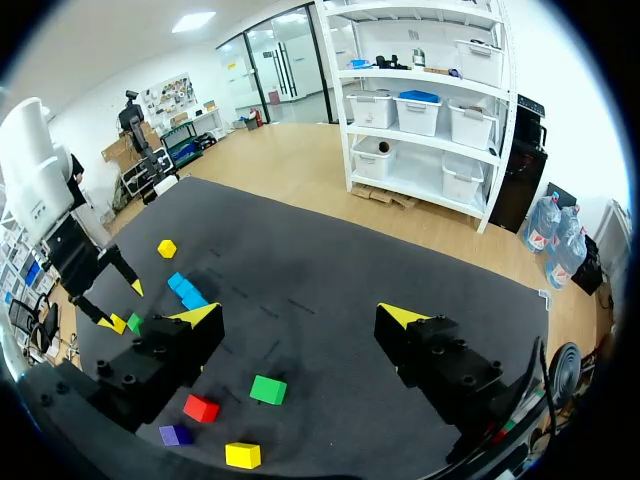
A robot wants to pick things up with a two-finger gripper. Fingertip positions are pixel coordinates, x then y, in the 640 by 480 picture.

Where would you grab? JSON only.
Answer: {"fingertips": [[269, 407], [275, 375]]}

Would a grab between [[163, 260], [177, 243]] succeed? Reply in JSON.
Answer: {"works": true}

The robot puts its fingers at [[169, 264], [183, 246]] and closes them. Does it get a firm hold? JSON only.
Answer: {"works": false, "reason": "misses"}

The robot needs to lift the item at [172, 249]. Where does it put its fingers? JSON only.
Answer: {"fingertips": [[161, 260], [178, 243]]}

